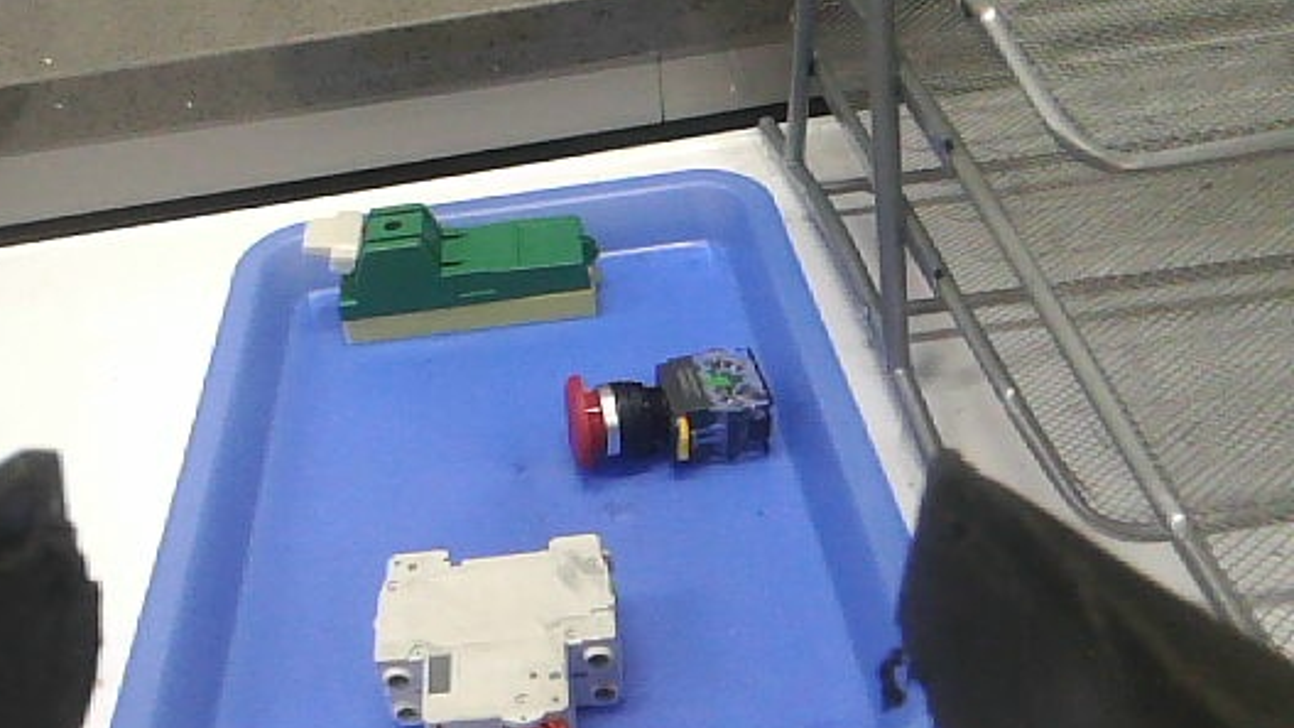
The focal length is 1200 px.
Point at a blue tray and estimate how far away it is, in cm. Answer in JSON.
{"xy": [339, 454], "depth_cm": 50.1}
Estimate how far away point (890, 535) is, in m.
0.39
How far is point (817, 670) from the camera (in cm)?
38.7
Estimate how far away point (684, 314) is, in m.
0.54
